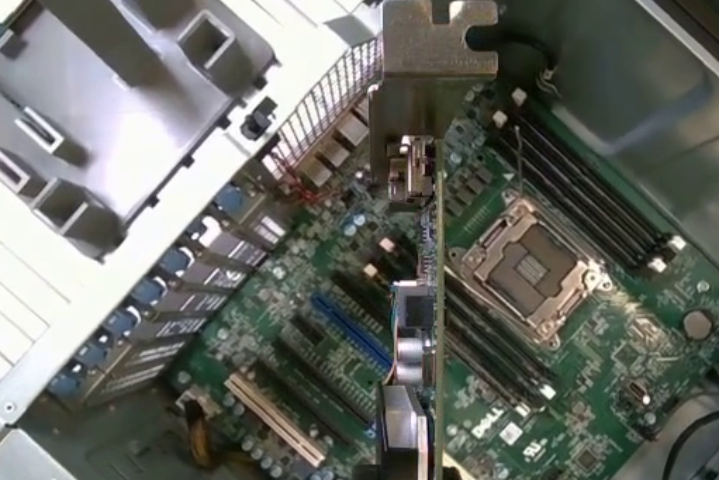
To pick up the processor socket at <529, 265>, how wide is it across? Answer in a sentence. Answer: Side to side, the width of the processor socket at <529, 265> is about 8.1 cm.
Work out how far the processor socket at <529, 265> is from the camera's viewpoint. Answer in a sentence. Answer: Measured from the camera, the processor socket at <529, 265> is 38.7 cm away.
